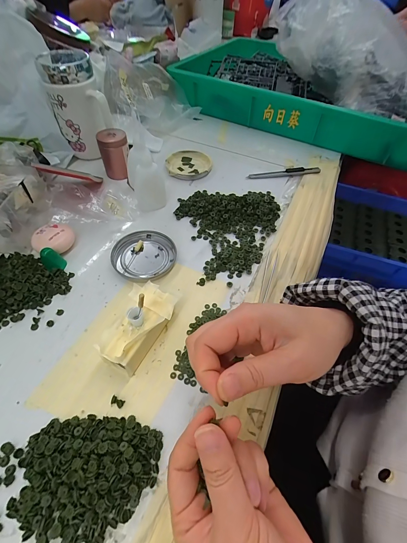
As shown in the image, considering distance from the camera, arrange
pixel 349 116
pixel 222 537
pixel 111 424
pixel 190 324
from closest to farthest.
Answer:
pixel 222 537
pixel 111 424
pixel 190 324
pixel 349 116

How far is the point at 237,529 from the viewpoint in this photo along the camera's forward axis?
0.135 m

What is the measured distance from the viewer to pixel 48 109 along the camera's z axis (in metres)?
0.410

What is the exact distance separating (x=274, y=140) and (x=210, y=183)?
22.5 cm

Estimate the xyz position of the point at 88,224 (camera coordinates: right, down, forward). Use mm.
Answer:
(-155, -63, 345)

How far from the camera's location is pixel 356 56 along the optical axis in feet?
1.611

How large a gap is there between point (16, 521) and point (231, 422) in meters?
0.173

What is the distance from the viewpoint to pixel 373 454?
216mm

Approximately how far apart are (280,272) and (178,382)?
0.579ft

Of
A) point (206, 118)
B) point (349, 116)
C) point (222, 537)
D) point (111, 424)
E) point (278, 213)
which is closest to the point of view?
point (222, 537)

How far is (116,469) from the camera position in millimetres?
192

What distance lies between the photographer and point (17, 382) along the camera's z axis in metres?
0.238

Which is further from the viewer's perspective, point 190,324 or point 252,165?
point 252,165

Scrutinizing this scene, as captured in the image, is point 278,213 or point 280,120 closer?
point 278,213

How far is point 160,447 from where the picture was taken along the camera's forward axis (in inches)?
8.27

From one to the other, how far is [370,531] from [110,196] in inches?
17.53

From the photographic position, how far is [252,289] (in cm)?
30.8

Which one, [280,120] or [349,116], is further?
[280,120]

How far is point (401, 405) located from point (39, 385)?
12.67 inches

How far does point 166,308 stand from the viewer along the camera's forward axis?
25.0 cm

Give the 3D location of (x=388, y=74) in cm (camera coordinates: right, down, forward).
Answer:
(34.2, -36.5, 47.7)

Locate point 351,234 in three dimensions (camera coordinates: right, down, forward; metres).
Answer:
(0.527, -0.133, 0.919)

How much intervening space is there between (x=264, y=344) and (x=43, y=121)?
1.586 ft
